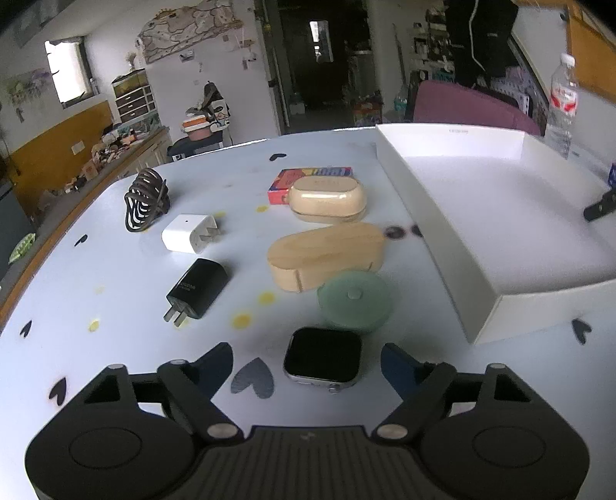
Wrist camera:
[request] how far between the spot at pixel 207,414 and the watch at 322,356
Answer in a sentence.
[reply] That's roughly 9.8 centimetres.
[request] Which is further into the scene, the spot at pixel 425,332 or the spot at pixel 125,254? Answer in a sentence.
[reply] It would be the spot at pixel 125,254.
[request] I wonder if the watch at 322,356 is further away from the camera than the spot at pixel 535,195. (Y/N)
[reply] N
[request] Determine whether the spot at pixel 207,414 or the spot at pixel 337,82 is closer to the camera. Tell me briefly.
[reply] The spot at pixel 207,414.
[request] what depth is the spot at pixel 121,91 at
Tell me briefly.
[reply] About 175.9 centimetres from the camera.
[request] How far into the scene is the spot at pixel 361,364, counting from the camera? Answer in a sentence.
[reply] The depth is 16.3 centimetres.
